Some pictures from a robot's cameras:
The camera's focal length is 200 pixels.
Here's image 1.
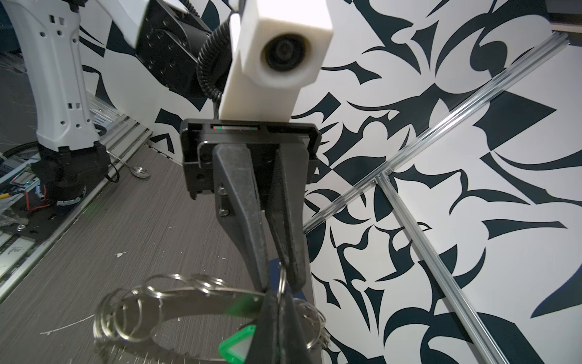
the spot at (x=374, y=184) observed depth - 80.2 centimeters
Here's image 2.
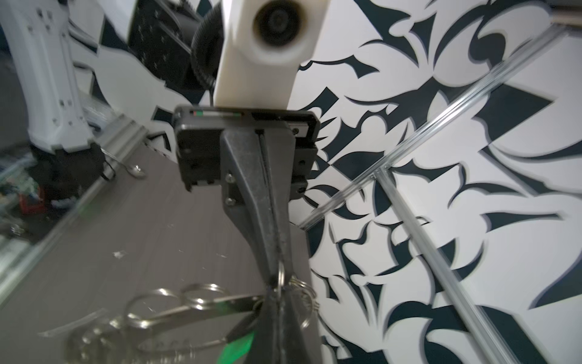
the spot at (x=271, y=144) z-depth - 12.1 centimeters
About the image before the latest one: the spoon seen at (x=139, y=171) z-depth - 56.4 centimeters
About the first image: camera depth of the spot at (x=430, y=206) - 60.5 centimeters
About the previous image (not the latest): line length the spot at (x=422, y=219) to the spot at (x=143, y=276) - 74.7 centimeters
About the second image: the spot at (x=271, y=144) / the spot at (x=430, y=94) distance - 75.0 centimeters
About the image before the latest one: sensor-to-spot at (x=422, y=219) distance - 60.9 centimeters
